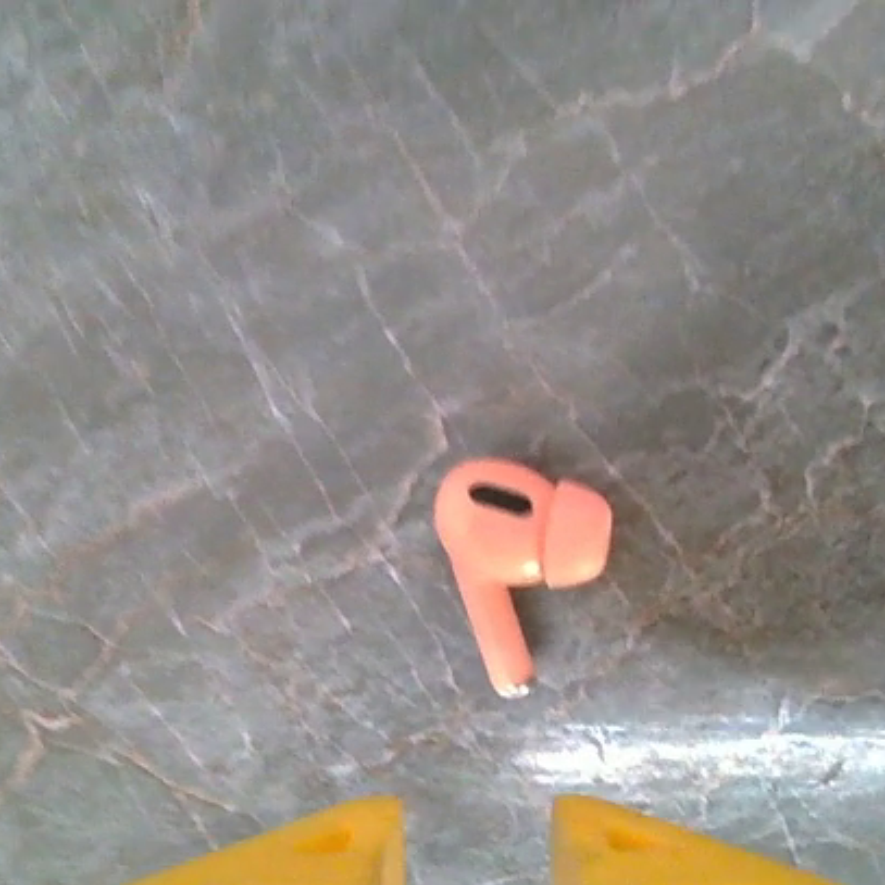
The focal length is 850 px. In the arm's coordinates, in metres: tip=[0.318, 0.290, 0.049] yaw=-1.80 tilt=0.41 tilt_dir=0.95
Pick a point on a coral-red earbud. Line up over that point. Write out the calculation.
Coral-red earbud: pixel (520, 544)
Spot straight below the gripper: (560, 702)
Gap right in the image ≈ -0.002 m
Gap up in the image ≈ 0.027 m
Image right, in the arm's axes = (cos(yaw), sin(yaw)) = (cos(-1.80), sin(-1.80)) = (-0.227, -0.974)
Image up, in the arm's axes = (-sin(yaw), cos(yaw)) = (0.974, -0.227)
Move = gap right × image right + gap up × image up = -0.002 × (-0.227, -0.974) + 0.027 × (0.974, -0.227) = (0.027, -0.004) m
Target = tip + move = (0.318, 0.290) + (0.027, -0.004) = (0.345, 0.286) m
Distance to move = √(0.027² + (-0.004)²) = 0.027 m
Lined up to begin with (within 0.02 m)? 0.027 ≥ 0.02, so no
